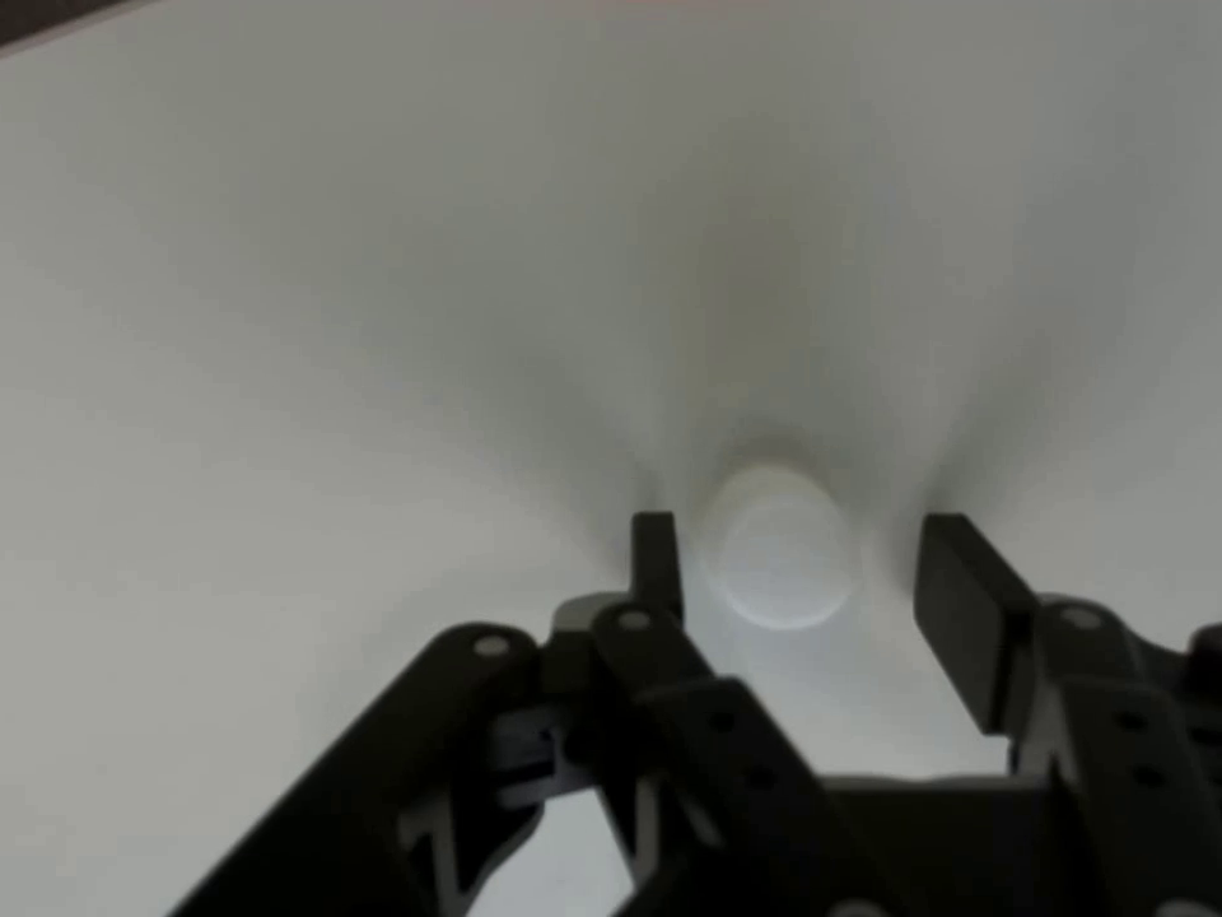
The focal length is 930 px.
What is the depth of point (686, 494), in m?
0.166
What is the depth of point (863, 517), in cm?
16.5
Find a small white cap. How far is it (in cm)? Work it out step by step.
Pixel: (775, 539)
Edges: (719, 490), (838, 609)
Apparent span = √((838 - 719)² + (609 - 490)²) = 168 px
Physical span ≈ 2.9 cm
Depth = focal length · physical span / apparent span = 930 · 2.9 / 168 = 16.1 cm
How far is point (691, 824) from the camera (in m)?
0.087
